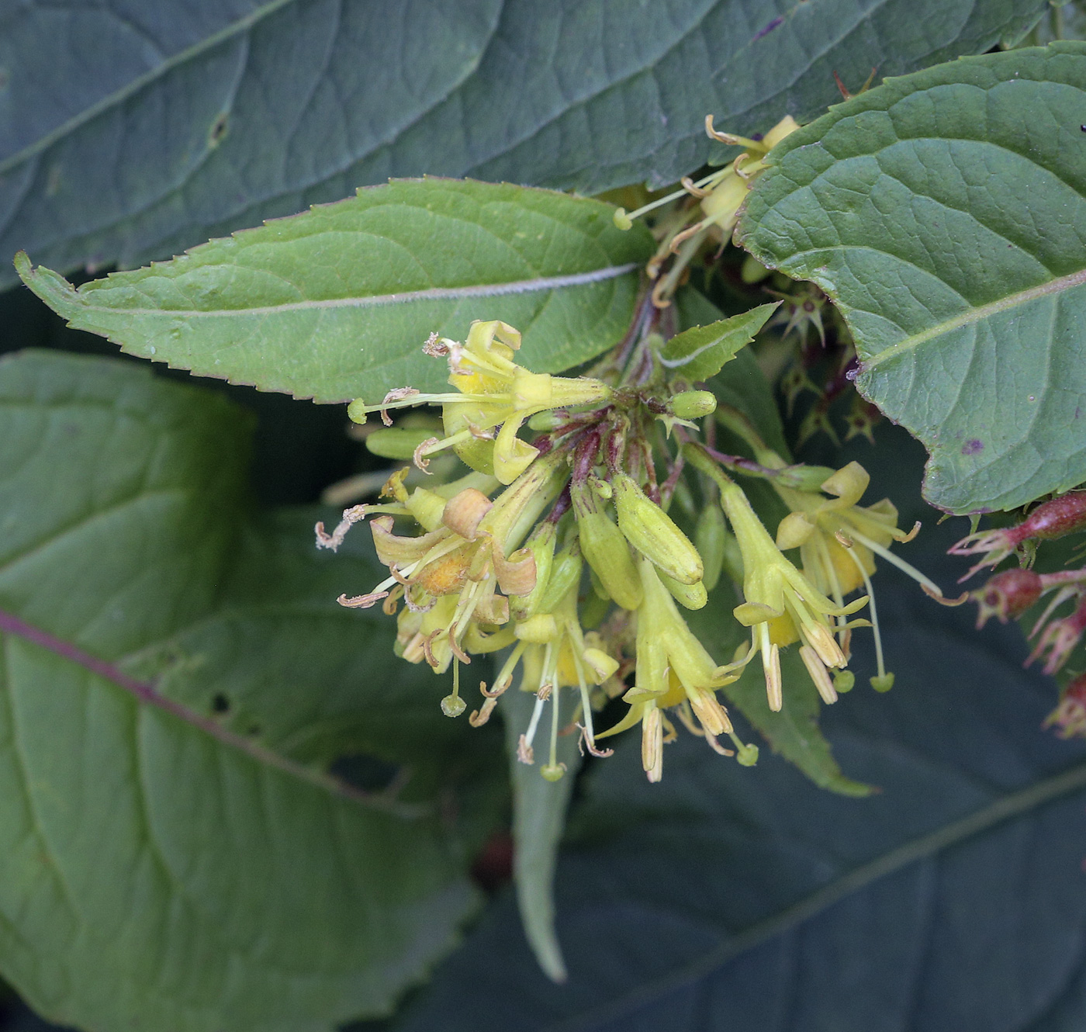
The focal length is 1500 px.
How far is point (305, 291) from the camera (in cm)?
11.2
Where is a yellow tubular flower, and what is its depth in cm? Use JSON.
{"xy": [778, 597], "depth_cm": 11.4}
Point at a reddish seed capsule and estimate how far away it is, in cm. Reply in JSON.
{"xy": [1007, 595], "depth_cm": 10.5}
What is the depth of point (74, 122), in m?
0.153
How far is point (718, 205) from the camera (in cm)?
12.0
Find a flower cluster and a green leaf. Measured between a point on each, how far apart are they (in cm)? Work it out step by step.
Flower cluster: pixel (604, 548), depth ≈ 11.3 cm
Green leaf: pixel (374, 288), depth ≈ 11.4 cm
Difference in the image plane ≈ 2.6 cm
Depth difference = 11.4 - 11.3 = 0.1 cm
Total distance = √(difference in the image plane² + depth difference²) = √(2.6² + 0.1²) = 2.6 cm
